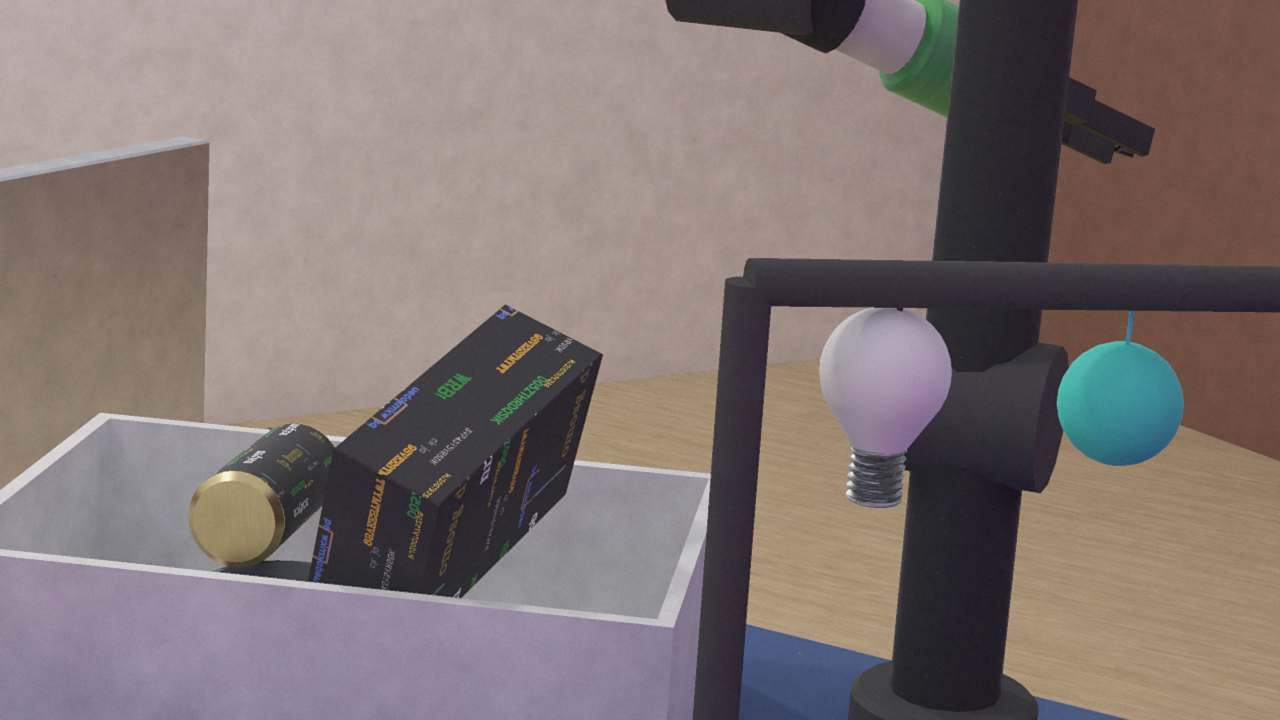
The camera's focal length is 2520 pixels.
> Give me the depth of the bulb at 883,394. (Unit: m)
The depth at the bulb at 883,394 is 1.1 m.
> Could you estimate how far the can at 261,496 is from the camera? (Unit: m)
Along the camera's viewing axis, the can at 261,496 is 1.3 m out.
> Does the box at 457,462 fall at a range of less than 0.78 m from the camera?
no
